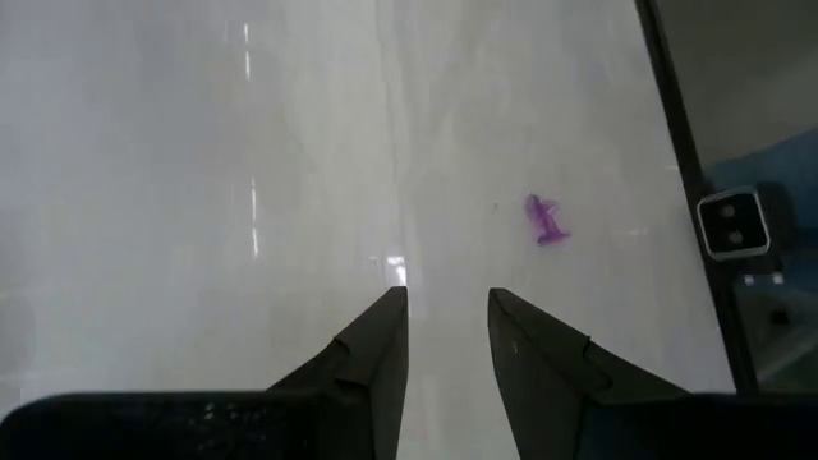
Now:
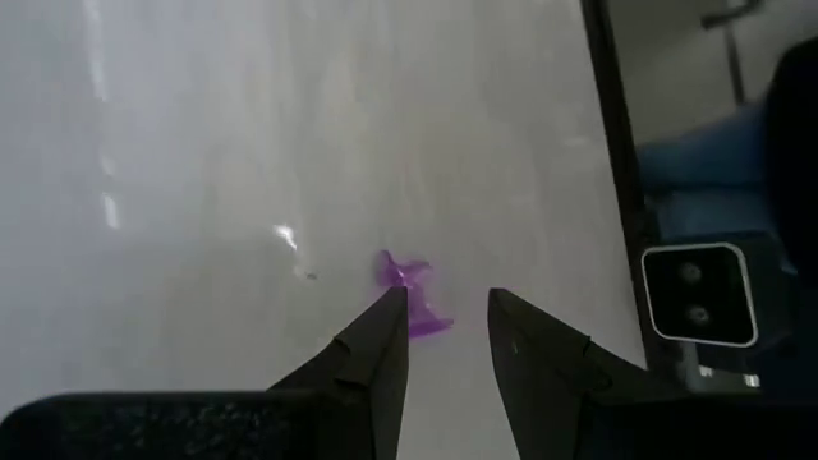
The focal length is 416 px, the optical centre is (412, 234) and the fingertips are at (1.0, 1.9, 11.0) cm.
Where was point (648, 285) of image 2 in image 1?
[703, 224]
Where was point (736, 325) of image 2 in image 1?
[757, 236]
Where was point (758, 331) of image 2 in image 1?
[770, 239]
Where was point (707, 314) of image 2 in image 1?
[740, 235]
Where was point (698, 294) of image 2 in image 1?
[733, 223]
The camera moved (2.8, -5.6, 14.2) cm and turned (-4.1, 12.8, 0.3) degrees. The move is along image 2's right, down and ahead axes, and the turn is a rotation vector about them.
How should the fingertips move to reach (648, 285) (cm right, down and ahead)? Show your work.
Match in image 1: (703, 224)
Lens distortion: small
Corrected for the turn = (703, 224) rotated by (4.1, -12.8, -0.3) degrees = (582, 196)
Parallax in y = 196 − 285 = -89 px
Pixels from centre = 196 − 234 = -38 px
Depth = (focal length × move down − pixels from centre × move ahead) ÷ parallax = (416 × (-5.6) − (-38) × 14.2) ÷ (-89) = (-2329.6 − (-539.6)) ÷ (-89) = -1790 ÷ (-89) = 20.1 cm
Right of the camera = (x − centre x) × depth ÷ focal length = (648 − 412) × 20.1 ÷ 416 = 11.4 cm
Down from the camera = (y − centre y) × depth ÷ focal length = (285 − 234) × 20.1 ÷ 416 = 2.5 cm
From the fingertips = (right, down, depth) − fingertips = (11.4, 2.5, 20.1) − (1.0, 1.9, 11.0) = (10.4, 0.6, 9.1) cm
Between the fingers? no
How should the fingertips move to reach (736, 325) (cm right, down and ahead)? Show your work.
Match in image 1: (757, 236)
Lens distortion: small
Corrected for the turn = (757, 236) rotated by (4.1, -12.8, -0.3) degrees = (623, 207)
Parallax in y = 207 − 325 = -118 px
Pixels from centre = 207 − 234 = -27 px
Depth = (focal length × move down − pixels from centre × move ahead) ÷ parallax = (416 × (-5.6) − (-27) × 14.2) ÷ (-118) = (-2329.6 − (-383.4)) ÷ (-118) = -1946.2 ÷ (-118) = 16.5 cm
Right of the camera ≈ 13.1 cm
Down from the camera ≈ 3.7 cm
From the fingertips = (right, down, depth) − fingertips = (13.1, 3.7, 16.5) − (1.0, 1.9, 11.0) = (12.1, 1.8, 5.5) cm
Between the fingers? no
